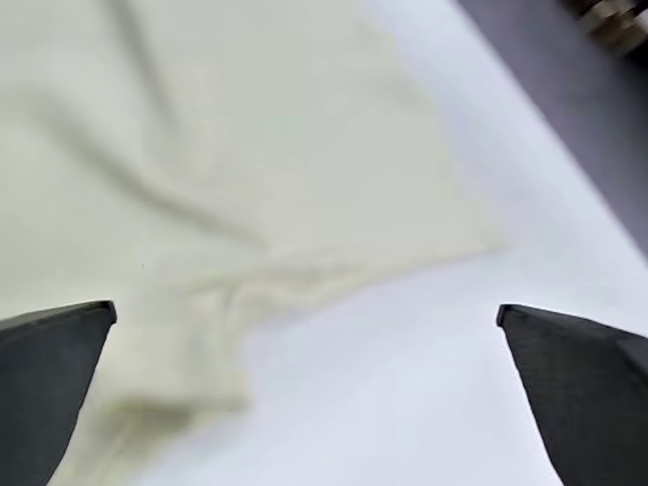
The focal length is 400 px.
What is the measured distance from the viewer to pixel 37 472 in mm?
66

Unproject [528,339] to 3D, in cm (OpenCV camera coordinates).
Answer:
(4.5, 2.1, 8.8)

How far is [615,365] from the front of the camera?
6.2 centimetres

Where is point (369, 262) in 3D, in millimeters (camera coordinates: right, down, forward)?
(27, 12, 238)

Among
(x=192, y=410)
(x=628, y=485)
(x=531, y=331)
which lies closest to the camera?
(x=628, y=485)

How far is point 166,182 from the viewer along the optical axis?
194mm

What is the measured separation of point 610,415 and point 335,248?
174mm

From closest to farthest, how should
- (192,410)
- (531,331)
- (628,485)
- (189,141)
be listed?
(628,485) < (531,331) < (192,410) < (189,141)

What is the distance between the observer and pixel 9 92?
0.175 meters

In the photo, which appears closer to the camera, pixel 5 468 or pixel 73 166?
pixel 5 468

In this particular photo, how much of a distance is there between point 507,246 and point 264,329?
22.6 centimetres

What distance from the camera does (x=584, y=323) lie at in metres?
0.076

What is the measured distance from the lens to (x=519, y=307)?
95 millimetres

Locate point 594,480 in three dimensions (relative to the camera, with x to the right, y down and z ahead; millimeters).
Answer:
(45, 40, 65)

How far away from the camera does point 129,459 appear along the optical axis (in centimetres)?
13.7

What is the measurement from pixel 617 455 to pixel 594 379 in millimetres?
12

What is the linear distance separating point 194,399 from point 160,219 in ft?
0.277

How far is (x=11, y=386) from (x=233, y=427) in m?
0.110

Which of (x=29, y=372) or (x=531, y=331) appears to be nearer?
(x=29, y=372)

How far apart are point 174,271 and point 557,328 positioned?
15.2 centimetres

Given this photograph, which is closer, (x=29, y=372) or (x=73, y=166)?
(x=29, y=372)

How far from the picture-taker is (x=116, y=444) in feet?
0.456

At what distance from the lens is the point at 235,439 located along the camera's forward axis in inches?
6.04
